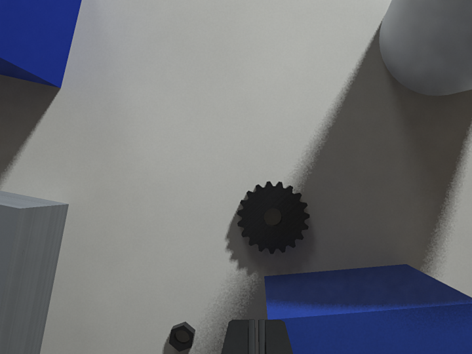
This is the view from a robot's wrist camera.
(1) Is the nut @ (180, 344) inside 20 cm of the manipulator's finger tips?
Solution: Yes
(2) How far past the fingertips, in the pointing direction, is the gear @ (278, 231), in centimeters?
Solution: 5.4 cm
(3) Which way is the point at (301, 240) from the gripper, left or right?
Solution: Right
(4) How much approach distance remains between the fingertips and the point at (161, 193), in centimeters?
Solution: 7.0 cm
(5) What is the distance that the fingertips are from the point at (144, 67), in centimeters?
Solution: 11.9 cm
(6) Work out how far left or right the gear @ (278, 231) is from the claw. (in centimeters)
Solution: Right by 1.0 cm
